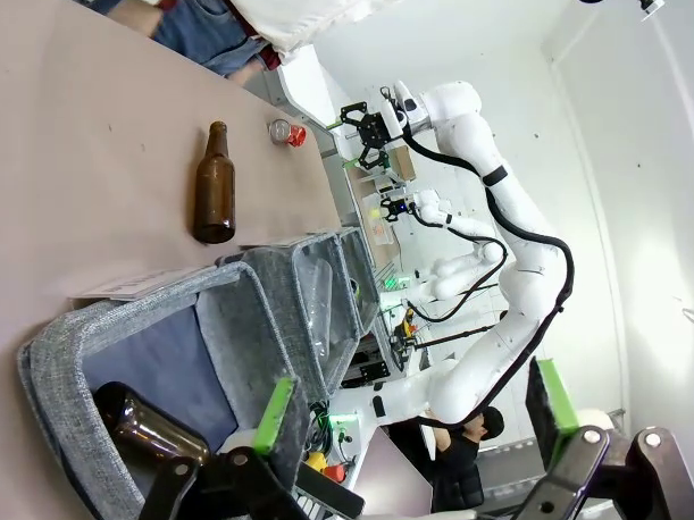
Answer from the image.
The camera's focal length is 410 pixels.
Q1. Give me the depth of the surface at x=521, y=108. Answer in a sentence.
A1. The distance from the camera to the surface at x=521, y=108 is 325.2 centimetres.

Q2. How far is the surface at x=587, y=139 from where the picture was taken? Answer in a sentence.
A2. The surface at x=587, y=139 has a depth from the camera of 298.1 centimetres.

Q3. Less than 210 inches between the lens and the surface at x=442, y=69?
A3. Yes

